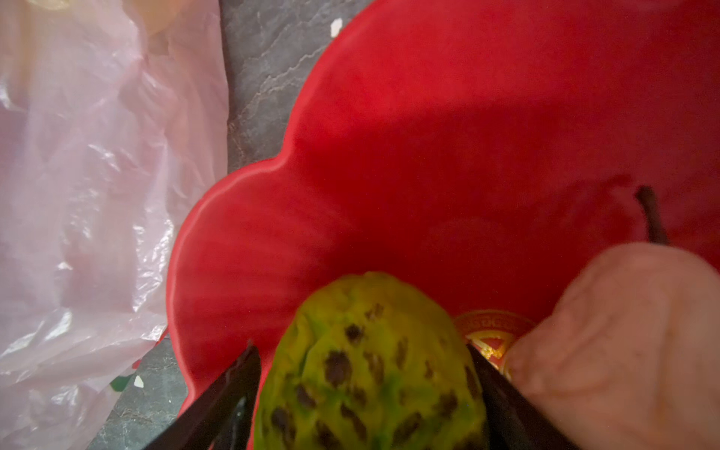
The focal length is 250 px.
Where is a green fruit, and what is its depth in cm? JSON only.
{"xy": [369, 370], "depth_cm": 6.4}
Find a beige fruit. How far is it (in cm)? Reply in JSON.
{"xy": [623, 331], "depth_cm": 6.9}
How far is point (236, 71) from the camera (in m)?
0.133
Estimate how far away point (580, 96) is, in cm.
7.4
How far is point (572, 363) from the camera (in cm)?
7.2
